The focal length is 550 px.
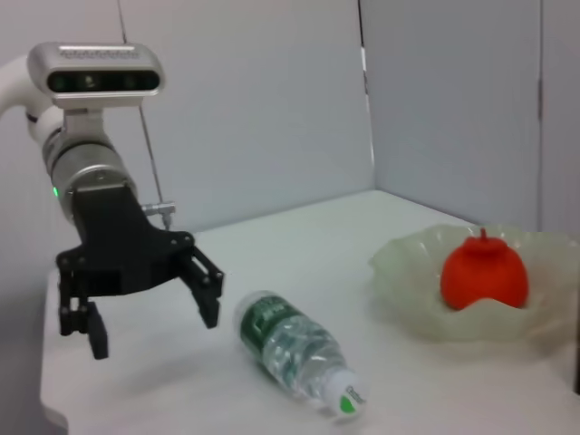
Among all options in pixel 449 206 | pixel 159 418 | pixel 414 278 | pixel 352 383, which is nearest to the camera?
pixel 352 383

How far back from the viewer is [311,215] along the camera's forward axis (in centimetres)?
97.3

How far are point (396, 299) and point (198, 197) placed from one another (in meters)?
0.508

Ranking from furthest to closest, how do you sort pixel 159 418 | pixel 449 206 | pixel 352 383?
pixel 449 206, pixel 159 418, pixel 352 383

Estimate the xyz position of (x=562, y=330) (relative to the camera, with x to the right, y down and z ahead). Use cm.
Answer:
(25.1, 10.5, 52.3)

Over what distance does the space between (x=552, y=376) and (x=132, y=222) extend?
1.207 ft

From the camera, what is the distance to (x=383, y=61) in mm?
946

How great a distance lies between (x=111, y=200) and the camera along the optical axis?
0.453 m

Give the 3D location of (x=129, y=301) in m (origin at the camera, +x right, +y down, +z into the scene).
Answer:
(-0.218, 0.108, 0.721)

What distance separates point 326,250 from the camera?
2.629ft

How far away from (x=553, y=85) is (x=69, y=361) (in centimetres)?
62.4

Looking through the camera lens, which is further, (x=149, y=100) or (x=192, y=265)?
(x=149, y=100)

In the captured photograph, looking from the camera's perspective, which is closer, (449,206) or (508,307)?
(508,307)

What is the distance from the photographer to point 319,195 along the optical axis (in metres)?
1.044

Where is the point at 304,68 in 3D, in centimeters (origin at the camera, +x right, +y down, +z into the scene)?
(1.5, -26.5, 96.7)

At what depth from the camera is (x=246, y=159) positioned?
0.976m

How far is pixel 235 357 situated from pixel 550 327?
0.307m

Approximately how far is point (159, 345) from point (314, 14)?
627mm

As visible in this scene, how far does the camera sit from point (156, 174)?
92.5 cm

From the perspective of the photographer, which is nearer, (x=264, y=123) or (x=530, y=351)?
(x=530, y=351)

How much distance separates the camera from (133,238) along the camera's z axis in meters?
0.436

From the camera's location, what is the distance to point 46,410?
522mm

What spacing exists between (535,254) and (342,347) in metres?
0.245
